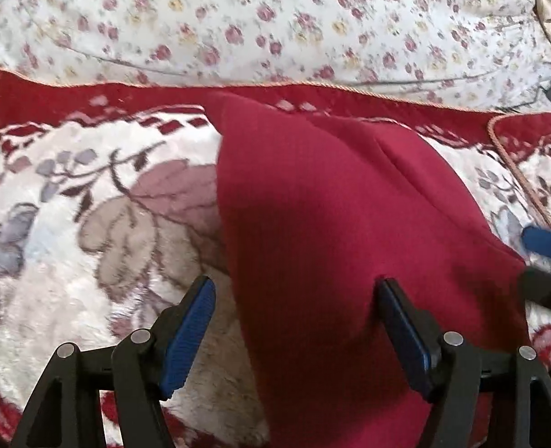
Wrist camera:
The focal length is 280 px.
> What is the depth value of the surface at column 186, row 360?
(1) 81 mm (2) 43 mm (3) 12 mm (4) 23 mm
(1)
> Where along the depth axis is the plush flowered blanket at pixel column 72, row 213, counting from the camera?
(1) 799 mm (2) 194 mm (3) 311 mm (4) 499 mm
(2)
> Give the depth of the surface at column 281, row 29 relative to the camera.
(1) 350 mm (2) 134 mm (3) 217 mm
(1)
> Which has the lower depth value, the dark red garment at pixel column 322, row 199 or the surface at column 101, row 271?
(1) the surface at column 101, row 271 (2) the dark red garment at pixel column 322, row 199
(2)
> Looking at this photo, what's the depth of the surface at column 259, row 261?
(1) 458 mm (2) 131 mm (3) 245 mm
(2)
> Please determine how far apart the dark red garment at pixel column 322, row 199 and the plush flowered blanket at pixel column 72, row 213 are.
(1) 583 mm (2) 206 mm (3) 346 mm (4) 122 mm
(2)
